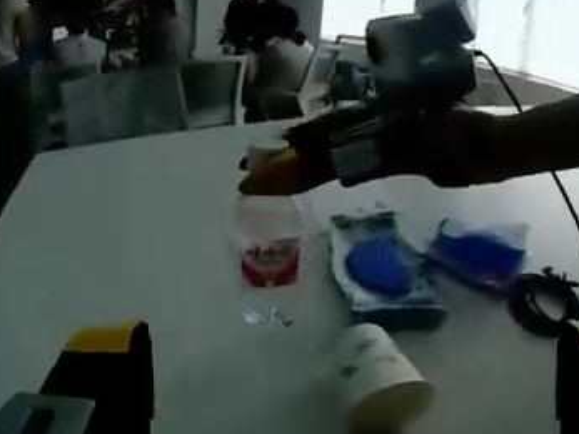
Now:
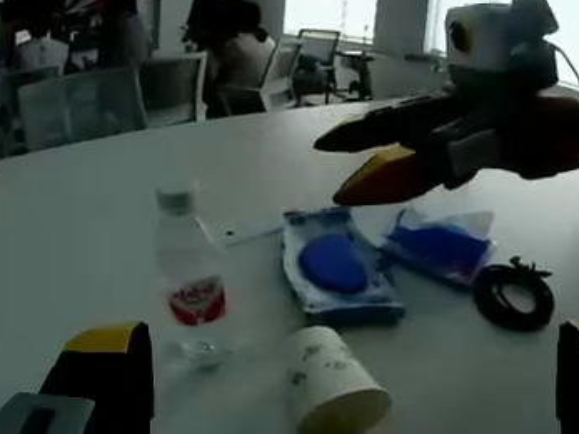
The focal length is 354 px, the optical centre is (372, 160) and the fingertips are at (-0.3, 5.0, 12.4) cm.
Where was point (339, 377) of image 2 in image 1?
[387, 370]
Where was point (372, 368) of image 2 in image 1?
[417, 362]
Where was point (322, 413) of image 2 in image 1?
[372, 401]
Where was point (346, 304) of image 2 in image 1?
[391, 305]
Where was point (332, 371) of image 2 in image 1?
[381, 364]
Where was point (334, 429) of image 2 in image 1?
[379, 418]
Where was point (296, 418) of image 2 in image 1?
[347, 405]
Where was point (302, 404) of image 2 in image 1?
[353, 393]
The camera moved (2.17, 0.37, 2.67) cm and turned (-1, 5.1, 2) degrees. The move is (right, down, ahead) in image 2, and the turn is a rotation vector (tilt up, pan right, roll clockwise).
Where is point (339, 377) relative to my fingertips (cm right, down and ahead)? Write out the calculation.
Same point in image 1: (387, 370)
Lens distortion: too large to triangulate
Estimated depth ≈ 21.9 cm
Right of the camera ≈ -2.3 cm
Down from the camera ≈ 15.5 cm
From the fingertips = (right, down, depth) - fingertips = (-2.3, 15.5, 21.9) - (-0.3, 5.0, 12.4) = (-2.0, 10.5, 9.5) cm
Would closing now pinch that exact spot? no
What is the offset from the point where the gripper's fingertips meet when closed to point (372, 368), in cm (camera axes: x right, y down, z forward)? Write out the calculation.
Same point in image 1: (417, 362)
Lens distortion: too large to triangulate
Estimated depth ≈ 28.9 cm
Right of the camera ≈ 0.1 cm
Down from the camera ≈ 19.2 cm
From the fingertips = (right, down, depth) - fingertips = (0.1, 19.2, 28.9) - (-0.3, 5.0, 12.4) = (0.4, 14.2, 16.5) cm
Would closing now pinch that exact spot? no
